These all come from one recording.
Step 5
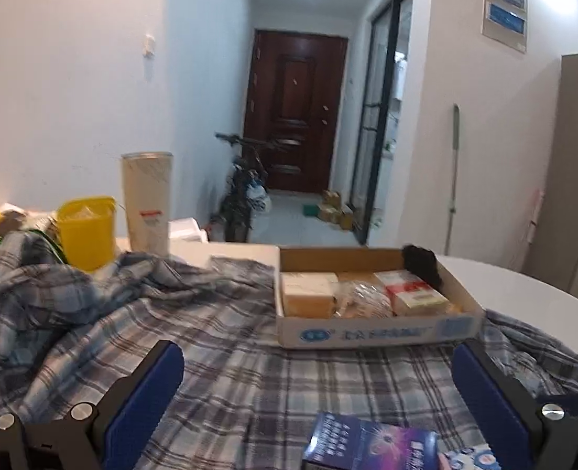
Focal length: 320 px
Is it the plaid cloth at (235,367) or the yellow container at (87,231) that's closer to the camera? plaid cloth
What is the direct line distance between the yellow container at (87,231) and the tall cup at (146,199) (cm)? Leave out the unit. 10.5
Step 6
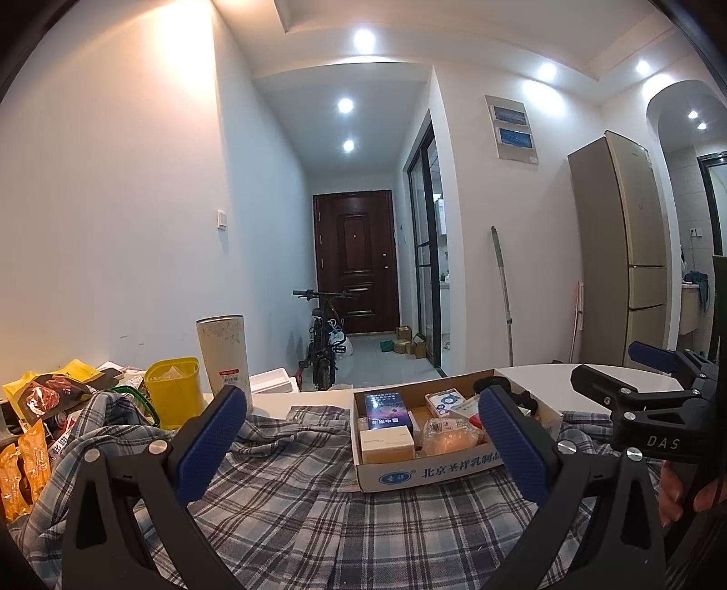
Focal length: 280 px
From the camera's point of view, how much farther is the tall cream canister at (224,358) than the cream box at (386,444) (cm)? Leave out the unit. 14.6
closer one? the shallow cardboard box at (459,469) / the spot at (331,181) shallow cardboard box at (459,469)
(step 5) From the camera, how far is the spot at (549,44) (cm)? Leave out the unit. 120.9
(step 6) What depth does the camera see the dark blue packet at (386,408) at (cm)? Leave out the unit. 34.2
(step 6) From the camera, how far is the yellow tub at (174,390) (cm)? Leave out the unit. 35.3
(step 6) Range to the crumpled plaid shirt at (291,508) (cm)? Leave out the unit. 21.6
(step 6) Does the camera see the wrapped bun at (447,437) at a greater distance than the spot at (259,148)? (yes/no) no
